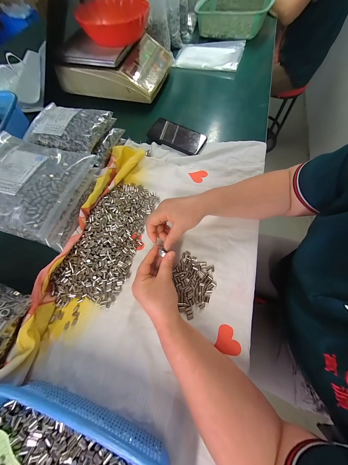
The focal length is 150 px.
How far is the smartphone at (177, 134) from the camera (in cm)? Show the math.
Edge pixels: (150, 128), (202, 148)
Actual span across the line of sight: about 16.0 cm
Apparent span = sqrt((202 - 150)^2 + (148 - 128)^2) = 56 px
Depth = focal length * actual span / apparent span = 150 * 16.0 / 56 = 42.9 cm
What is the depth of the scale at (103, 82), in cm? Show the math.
Edge pixels: (63, 91), (171, 54)
Actual span across the line of sight: about 38.5 cm
Apparent span = sqrt((171 - 63)^2 + (91 - 54)^2) = 114 px
Depth = focal length * actual span / apparent span = 150 * 38.5 / 114 = 50.7 cm
